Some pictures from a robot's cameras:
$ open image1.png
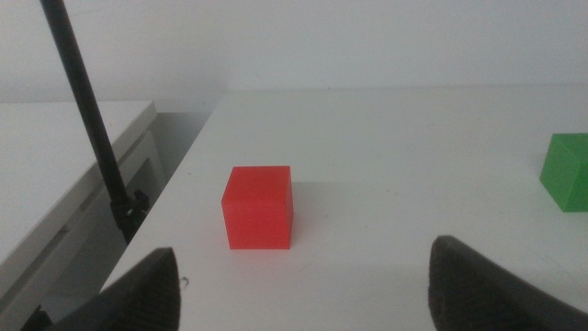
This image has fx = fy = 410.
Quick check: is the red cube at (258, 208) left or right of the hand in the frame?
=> left
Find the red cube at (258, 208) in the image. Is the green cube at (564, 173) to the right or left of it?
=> right
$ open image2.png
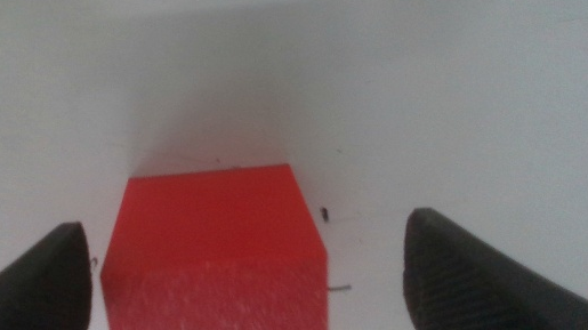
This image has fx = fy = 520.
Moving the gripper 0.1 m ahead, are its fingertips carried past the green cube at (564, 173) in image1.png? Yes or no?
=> no
